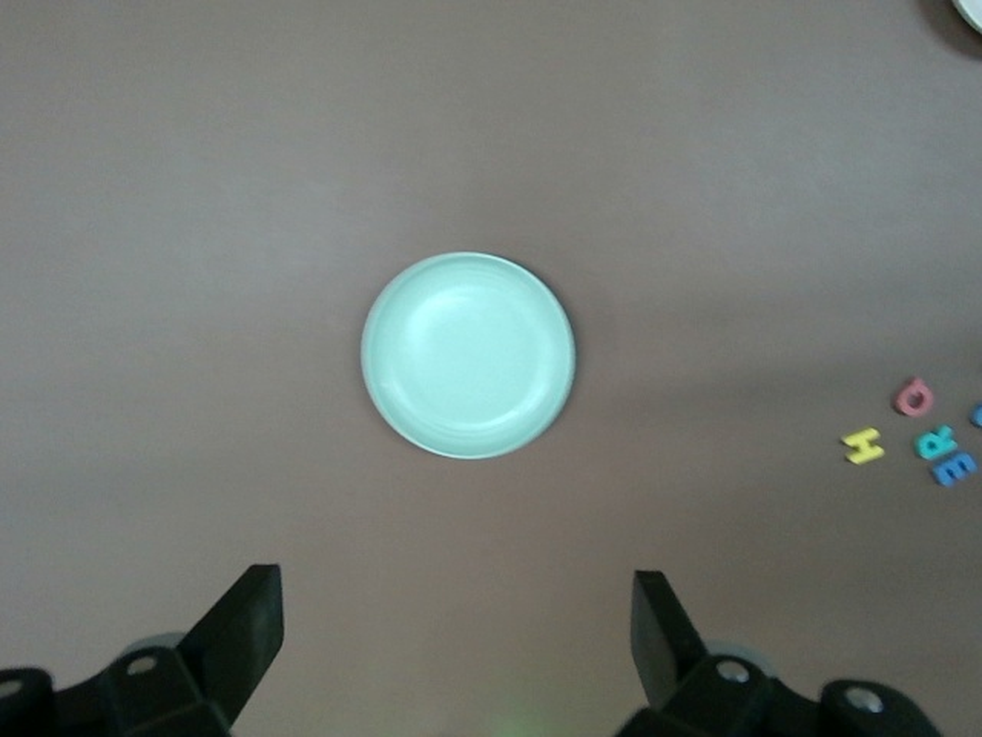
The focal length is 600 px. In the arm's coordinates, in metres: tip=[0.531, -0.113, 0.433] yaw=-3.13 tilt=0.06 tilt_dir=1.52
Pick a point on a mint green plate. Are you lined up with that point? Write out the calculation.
Mint green plate: pixel (468, 356)
Where the gripper would land: (487, 371)
Gap right in the image ≈ -0.018 m
Gap up in the image ≈ 0.015 m
Image right, in the arm's axes = (cos(yaw), sin(yaw)) = (cos(-3.13), sin(-3.13)) = (-1.000, -0.012)
Image up, in the arm's axes = (-sin(yaw), cos(yaw)) = (0.012, -1.000)
Move = gap right × image right + gap up × image up = -0.018 × (-1.000, -0.012) + 0.015 × (0.012, -1.000) = (0.018, -0.015) m
Target = tip + move = (0.531, -0.113) + (0.018, -0.015) = (0.549, -0.128) m
Length of the move = √(0.018² + (-0.015)²) = 0.023 m
Lined up (within 0.02 m)? 0.023 ≥ 0.02, so no
